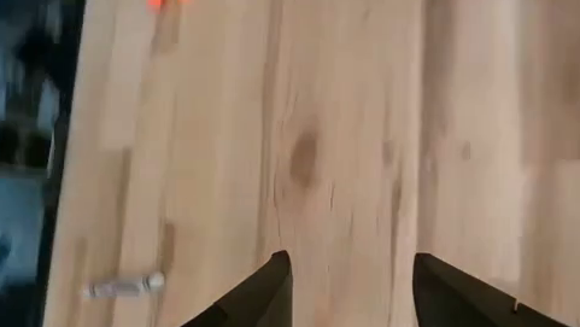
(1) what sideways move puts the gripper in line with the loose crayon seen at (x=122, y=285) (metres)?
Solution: 0.156 metres to the left
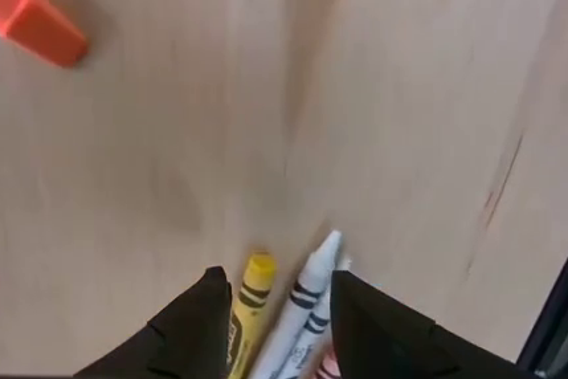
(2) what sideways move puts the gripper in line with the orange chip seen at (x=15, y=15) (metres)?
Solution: 0.052 metres to the left
